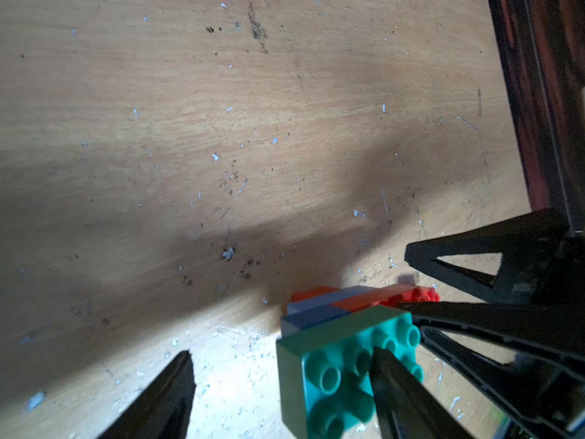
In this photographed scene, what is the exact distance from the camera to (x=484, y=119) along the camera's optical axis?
1.286ft

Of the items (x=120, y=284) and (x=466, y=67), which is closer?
(x=120, y=284)

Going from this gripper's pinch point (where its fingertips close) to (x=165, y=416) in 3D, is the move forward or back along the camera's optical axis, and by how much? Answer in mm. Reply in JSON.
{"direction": "back", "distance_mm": 23}

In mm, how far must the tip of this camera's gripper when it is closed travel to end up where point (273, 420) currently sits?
97

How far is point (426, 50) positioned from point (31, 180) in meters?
0.39

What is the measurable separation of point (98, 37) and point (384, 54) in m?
0.25

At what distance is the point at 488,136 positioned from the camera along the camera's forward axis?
396 millimetres

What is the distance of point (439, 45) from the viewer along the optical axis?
0.33m

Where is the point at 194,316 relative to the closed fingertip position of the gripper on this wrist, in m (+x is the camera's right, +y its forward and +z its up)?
(-0.051, 0.043, -0.001)

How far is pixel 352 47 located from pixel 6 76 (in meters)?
0.24

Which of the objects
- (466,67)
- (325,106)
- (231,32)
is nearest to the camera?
(231,32)

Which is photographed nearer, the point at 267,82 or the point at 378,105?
the point at 267,82

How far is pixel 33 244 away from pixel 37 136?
0.151 feet

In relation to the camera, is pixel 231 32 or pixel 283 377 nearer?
pixel 283 377

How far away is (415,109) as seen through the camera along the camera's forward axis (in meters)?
0.29

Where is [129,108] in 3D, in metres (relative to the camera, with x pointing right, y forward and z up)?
(-0.088, 0.128, 0.056)

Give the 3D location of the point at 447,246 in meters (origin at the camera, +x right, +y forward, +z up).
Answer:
(0.104, 0.173, -0.017)

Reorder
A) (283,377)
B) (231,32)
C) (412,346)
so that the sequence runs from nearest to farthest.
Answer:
(283,377) → (412,346) → (231,32)

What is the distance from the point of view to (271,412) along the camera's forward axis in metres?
0.16

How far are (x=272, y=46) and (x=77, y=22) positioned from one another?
117 millimetres

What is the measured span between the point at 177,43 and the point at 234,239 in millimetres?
116

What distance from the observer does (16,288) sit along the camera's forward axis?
98 mm

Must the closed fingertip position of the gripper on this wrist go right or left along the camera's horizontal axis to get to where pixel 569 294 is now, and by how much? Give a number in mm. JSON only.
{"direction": "right", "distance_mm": 151}

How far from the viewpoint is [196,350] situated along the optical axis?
13.6cm

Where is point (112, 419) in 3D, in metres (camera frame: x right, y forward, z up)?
(-0.087, 0.112, -0.090)

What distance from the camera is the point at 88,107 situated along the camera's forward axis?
118mm

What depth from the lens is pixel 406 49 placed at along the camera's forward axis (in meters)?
0.29
